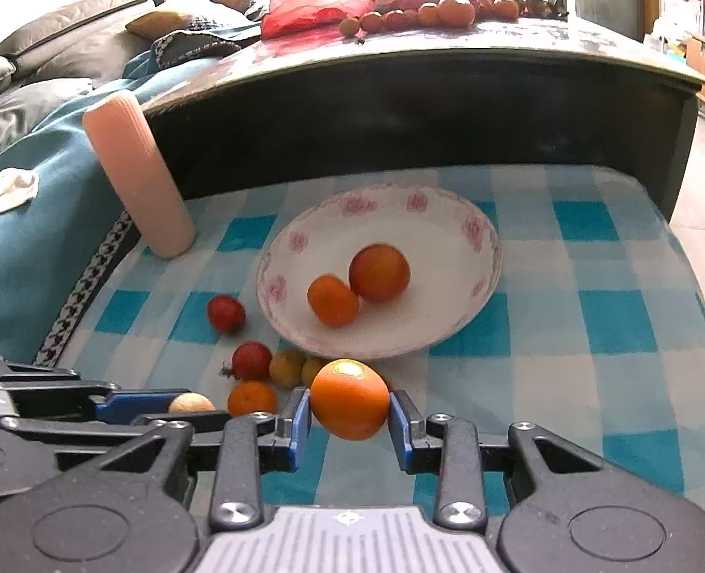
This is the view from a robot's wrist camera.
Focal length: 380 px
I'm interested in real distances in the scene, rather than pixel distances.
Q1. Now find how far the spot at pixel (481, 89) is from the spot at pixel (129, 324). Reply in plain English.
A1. About 16.0 inches.

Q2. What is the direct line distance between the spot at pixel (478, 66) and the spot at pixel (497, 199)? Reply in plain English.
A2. Roughly 5.1 inches.

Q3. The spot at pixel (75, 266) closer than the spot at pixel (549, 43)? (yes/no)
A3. no

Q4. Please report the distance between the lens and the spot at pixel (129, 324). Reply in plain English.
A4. I'd say 13.2 inches.

